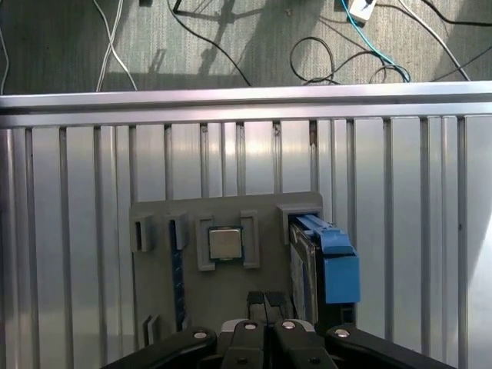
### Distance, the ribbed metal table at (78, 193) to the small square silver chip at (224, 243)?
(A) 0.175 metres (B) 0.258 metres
A

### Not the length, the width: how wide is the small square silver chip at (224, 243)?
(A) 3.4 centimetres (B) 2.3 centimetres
A

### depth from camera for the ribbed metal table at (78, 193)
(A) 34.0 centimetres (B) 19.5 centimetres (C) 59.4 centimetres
A

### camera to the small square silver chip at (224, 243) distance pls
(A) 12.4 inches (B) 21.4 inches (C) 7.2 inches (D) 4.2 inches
A

